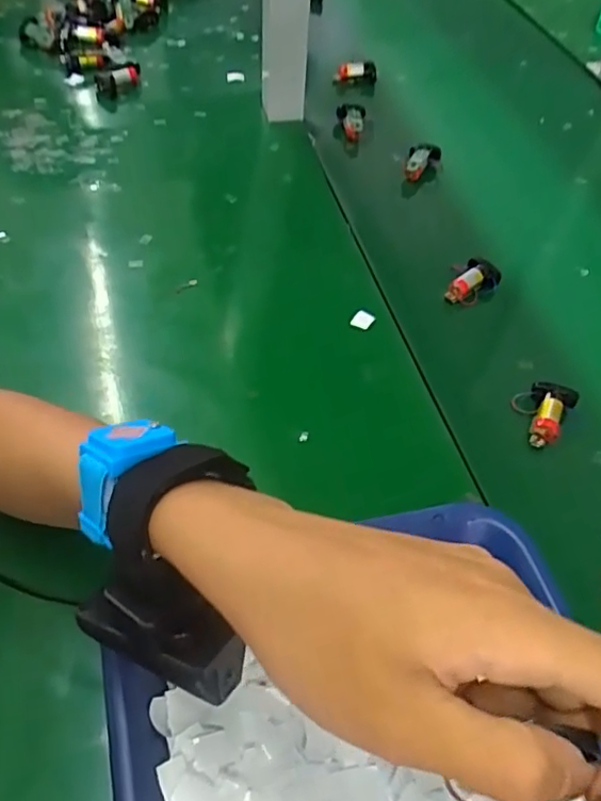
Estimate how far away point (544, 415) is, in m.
0.463
